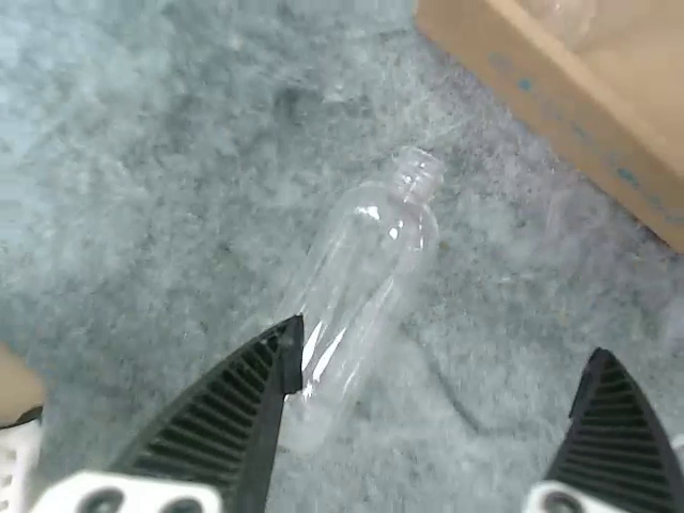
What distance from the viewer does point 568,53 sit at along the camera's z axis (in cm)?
14.5

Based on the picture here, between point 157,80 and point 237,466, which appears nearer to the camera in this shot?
point 237,466

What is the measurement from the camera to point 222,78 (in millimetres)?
191

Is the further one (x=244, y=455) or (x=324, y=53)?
(x=324, y=53)

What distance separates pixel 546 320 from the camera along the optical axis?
200mm

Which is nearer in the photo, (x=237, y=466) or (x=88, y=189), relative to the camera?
(x=237, y=466)

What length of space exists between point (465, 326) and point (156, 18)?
175 mm

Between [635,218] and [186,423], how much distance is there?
18.5 centimetres

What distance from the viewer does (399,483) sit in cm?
20.7

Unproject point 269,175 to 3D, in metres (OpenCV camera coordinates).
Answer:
(-0.033, -0.033, 0.194)

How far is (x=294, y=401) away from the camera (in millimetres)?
203

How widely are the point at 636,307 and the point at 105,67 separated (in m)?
0.235

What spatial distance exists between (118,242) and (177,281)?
0.029m

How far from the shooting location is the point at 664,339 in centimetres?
20.0

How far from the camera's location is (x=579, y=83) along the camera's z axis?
14.7 centimetres

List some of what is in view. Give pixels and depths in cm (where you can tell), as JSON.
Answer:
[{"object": "cardboard box", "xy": [556, 75], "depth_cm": 15.0}, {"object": "clear bottle", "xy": [363, 278]}]

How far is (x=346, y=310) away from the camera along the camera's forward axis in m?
0.199

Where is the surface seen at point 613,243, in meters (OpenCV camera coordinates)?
(0.106, -0.006, 0.196)
